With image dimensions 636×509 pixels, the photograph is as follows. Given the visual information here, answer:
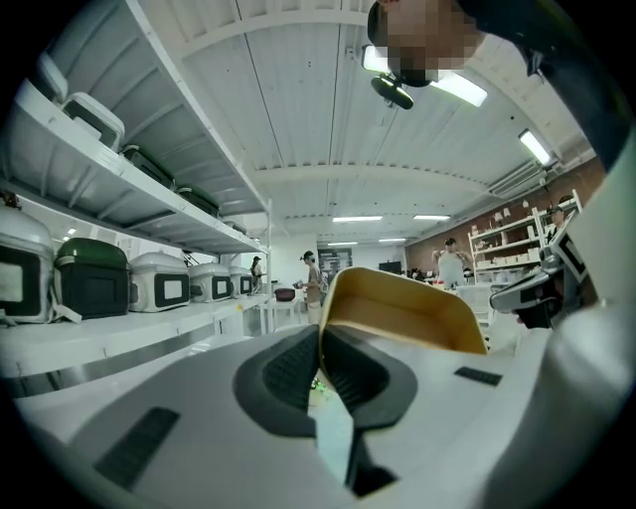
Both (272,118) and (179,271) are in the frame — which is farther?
(272,118)

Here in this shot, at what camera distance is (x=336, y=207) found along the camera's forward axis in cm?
367.1

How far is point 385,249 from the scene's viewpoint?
547.0 centimetres

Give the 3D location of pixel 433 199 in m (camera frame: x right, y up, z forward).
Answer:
(2.918, 1.334, 3.090)

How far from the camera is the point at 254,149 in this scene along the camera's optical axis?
172.5 centimetres

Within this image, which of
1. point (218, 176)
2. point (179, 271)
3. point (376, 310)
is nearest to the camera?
point (376, 310)

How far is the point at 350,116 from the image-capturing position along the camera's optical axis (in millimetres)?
1326

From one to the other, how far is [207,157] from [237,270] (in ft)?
2.655

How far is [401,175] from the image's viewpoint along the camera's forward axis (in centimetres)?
216.3

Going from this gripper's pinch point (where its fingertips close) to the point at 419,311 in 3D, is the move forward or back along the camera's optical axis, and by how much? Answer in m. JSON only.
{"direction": "forward", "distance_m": 0.035}

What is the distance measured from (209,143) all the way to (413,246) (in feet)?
23.622

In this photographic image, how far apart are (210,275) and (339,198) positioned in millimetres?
3008

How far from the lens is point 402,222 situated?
464.3 centimetres

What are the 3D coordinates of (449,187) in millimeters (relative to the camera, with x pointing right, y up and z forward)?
(2684, 1322, 2309)

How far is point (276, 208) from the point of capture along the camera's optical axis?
3476 millimetres

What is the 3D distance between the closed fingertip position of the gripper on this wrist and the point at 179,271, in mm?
808

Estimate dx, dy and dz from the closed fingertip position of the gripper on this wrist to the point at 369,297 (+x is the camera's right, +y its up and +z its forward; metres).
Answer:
(0.047, 0.005, 0.041)

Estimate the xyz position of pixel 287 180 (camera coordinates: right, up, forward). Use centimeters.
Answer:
(-48.2, 115.4, 223.5)

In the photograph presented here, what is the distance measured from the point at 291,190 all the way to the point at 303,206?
73.1 cm

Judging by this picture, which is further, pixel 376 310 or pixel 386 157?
pixel 386 157

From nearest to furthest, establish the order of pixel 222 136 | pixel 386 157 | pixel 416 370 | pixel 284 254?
pixel 416 370 → pixel 222 136 → pixel 386 157 → pixel 284 254

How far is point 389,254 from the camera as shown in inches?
213.98

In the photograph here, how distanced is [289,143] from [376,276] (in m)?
2.187

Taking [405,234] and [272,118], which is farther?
[405,234]

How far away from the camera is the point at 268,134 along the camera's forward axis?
1522 mm

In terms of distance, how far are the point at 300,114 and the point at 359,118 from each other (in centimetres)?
66.9

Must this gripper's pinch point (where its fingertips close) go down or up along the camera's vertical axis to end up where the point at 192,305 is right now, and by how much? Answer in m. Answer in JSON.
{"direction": "down", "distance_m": 0.220}
